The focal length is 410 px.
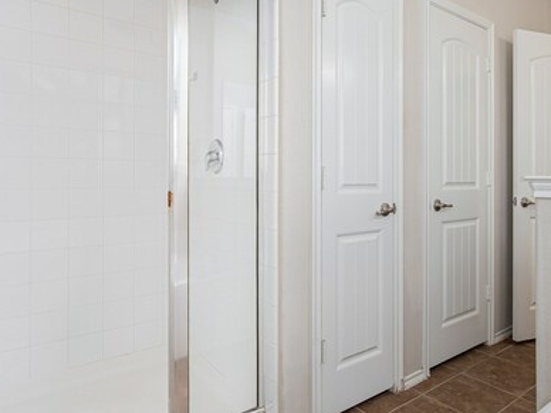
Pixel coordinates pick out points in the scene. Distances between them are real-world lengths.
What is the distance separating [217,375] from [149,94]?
5.11 feet

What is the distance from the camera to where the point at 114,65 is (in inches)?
92.1

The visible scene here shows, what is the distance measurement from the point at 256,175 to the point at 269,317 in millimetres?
584

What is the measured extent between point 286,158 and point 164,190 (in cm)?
110

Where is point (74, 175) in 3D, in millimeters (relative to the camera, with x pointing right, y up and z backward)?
(-1004, 173, -2297)

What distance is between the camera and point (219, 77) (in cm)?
171

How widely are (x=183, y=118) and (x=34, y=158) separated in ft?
3.28

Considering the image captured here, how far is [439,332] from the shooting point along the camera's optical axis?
2.22 meters

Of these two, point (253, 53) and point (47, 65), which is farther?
point (47, 65)

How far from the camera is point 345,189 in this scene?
181cm

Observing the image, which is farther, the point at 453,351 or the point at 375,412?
the point at 453,351

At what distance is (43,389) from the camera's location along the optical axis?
2.23 m

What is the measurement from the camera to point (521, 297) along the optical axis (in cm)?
248

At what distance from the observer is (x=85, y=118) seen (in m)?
2.28

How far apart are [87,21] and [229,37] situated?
98 cm

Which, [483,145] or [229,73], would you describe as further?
[483,145]

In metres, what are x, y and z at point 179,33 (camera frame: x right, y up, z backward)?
(-0.35, 0.66, -1.59)

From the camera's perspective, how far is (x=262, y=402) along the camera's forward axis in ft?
5.84

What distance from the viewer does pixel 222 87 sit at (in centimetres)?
172

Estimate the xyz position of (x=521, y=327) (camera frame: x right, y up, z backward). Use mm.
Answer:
(1617, -793, -2490)

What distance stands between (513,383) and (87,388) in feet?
7.07
